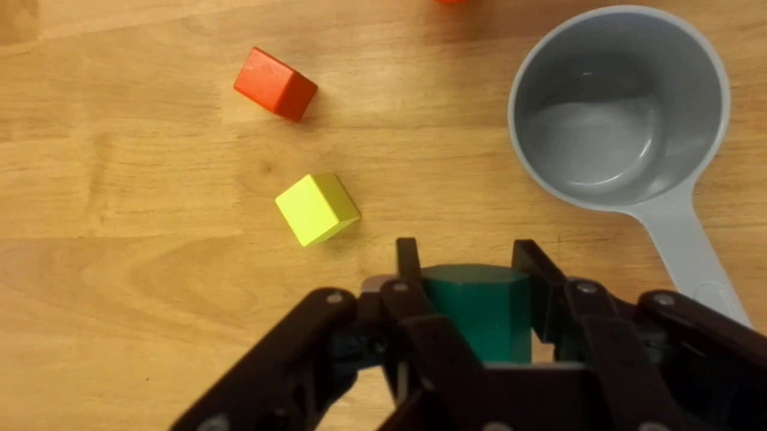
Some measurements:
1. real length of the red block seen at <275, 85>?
0.044m
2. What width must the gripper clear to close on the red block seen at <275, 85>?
0.028m
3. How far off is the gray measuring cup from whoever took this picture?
0.239m
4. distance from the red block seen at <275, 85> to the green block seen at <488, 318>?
0.186m
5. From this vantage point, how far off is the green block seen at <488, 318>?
0.138m
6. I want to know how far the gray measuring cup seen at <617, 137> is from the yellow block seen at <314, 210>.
0.172m
